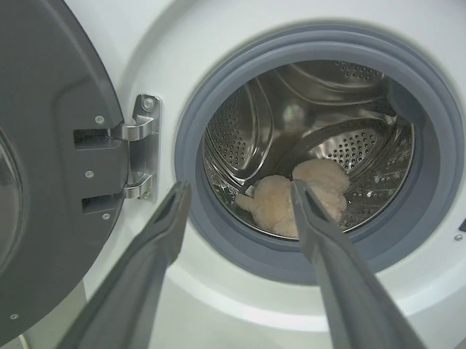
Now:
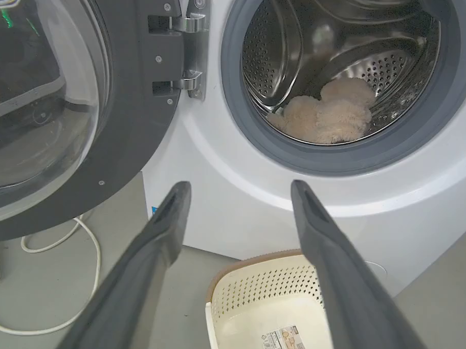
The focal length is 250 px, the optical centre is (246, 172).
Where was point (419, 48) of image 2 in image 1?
[389, 127]
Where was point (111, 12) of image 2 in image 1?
[21, 131]
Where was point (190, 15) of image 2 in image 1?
[136, 118]
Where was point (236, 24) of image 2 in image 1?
[190, 128]
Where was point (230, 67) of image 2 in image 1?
[185, 171]
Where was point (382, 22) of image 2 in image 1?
[351, 103]
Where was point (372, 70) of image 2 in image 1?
[343, 146]
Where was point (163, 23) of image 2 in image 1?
[99, 131]
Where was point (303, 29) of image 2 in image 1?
[272, 106]
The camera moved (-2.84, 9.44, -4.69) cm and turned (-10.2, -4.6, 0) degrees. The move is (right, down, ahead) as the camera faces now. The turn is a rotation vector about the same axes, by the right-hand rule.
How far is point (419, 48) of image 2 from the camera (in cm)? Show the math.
Same point in image 1: (389, 127)
Lens distortion: too large to triangulate
Depth by eye ~ 62.2 cm
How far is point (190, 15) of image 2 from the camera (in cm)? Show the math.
Same point in image 1: (136, 118)
Lens distortion: small
Without the rotation = (136, 118) rotated by (10.2, 4.6, 0) degrees = (154, 72)
Parallax in y = 72 - 15 = 57 px
Pixels from centre = 72 - 172 = -100 px
Depth = (focal length * move down - pixels from centre * move ahead) / parallax = (250 * 9.44 - (-100) * (-4.69)) / 57 = (2360 - 469) / 57 = 1891 / 57 = 33.2 cm
